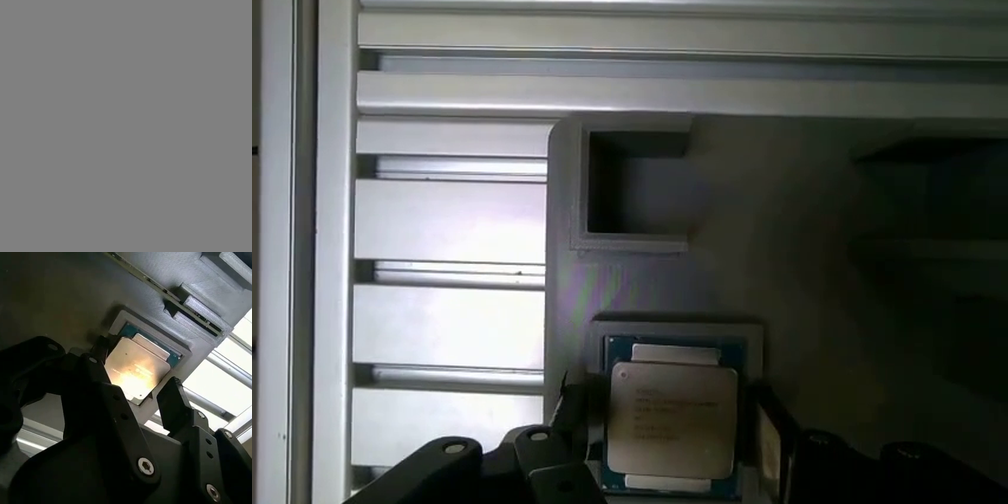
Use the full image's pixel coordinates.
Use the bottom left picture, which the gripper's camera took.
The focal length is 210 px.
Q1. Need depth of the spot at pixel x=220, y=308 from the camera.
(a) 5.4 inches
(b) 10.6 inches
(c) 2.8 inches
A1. (a) 5.4 inches

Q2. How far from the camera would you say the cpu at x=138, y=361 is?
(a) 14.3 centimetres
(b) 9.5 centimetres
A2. (a) 14.3 centimetres

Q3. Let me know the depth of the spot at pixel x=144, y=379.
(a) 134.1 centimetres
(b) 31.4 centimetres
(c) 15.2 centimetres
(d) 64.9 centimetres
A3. (c) 15.2 centimetres

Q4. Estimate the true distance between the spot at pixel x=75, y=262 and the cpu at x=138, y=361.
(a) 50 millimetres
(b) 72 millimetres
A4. (b) 72 millimetres

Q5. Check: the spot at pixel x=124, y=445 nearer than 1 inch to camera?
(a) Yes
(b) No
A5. (b) No

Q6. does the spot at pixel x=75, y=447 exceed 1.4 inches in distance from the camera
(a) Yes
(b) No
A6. (a) Yes

